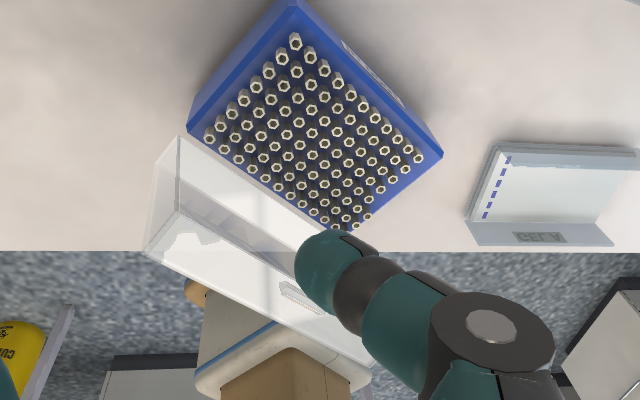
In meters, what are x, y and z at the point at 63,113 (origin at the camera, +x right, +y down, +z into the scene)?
(-0.149, -0.050, 0.250)

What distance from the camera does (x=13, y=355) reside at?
1.542 meters

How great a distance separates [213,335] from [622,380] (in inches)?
69.63

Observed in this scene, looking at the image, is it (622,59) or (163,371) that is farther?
(163,371)

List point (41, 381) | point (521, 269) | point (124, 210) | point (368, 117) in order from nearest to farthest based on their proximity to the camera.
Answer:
point (368, 117) → point (124, 210) → point (41, 381) → point (521, 269)

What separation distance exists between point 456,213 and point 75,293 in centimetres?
164.5

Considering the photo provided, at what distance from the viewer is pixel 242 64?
7.99 inches

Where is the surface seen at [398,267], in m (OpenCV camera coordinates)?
(0.027, 0.023, 0.148)

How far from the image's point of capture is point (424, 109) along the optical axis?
272 millimetres

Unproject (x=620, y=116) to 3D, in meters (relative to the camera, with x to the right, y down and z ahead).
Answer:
(0.203, -0.056, 0.291)

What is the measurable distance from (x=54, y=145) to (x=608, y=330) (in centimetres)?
217.7

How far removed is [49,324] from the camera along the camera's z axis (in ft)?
5.492

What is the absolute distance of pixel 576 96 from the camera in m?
0.278

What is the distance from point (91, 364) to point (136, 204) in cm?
191.5

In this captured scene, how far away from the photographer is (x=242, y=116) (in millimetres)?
216

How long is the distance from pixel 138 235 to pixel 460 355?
0.263m

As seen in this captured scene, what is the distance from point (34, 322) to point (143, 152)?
69.93 inches

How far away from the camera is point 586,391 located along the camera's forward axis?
1946 mm

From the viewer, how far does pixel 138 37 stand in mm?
229

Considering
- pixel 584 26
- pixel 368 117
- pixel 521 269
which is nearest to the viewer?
pixel 368 117

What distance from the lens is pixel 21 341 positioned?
159.3 cm

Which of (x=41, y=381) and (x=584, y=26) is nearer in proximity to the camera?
(x=584, y=26)

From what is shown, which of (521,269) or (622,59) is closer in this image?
(622,59)
